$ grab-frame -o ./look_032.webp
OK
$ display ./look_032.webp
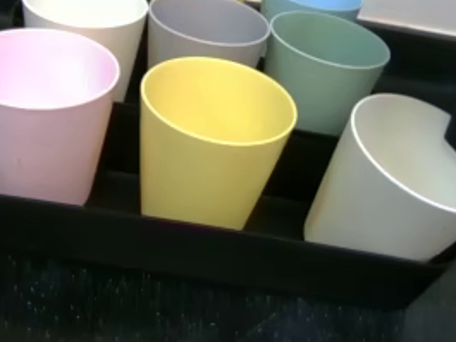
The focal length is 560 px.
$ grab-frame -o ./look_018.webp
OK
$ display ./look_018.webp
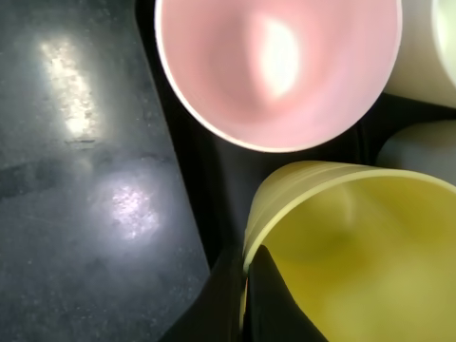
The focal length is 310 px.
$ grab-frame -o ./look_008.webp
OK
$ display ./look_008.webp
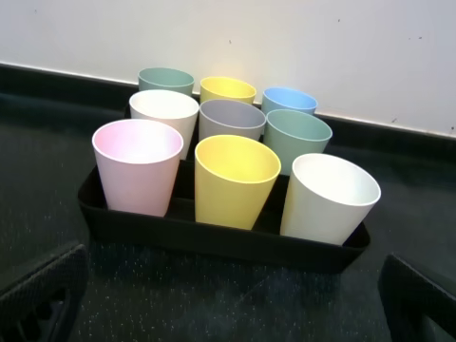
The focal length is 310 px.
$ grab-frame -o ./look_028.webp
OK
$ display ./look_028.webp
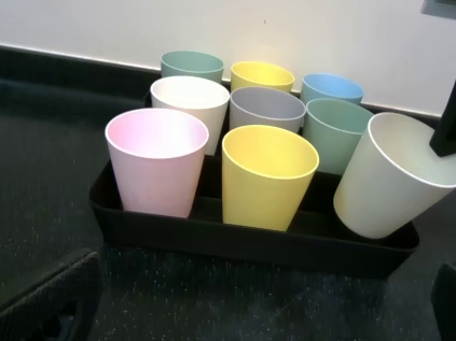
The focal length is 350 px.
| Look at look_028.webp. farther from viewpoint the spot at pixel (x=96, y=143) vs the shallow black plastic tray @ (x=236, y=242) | The spot at pixel (x=96, y=143) |
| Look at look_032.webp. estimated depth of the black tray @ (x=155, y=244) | 28.0 centimetres |
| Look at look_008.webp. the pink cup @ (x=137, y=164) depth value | 24.6 centimetres |
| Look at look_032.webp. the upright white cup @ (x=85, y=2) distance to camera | 36.0 centimetres |
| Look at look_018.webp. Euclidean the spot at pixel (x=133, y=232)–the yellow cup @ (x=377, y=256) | 14.1 centimetres |
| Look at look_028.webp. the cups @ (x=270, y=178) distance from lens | 24.6 centimetres |
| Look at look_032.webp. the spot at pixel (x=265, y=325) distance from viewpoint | 28.8 centimetres |
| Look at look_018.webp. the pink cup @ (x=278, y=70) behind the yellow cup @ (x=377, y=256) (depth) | 2.7 centimetres |
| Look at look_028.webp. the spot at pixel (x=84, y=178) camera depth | 36.3 centimetres |
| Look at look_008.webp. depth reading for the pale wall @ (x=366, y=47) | 48.8 centimetres |
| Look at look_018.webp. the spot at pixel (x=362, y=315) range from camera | 13.3 centimetres |
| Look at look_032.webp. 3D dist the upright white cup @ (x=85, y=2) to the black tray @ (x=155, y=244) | 18.0 centimetres |
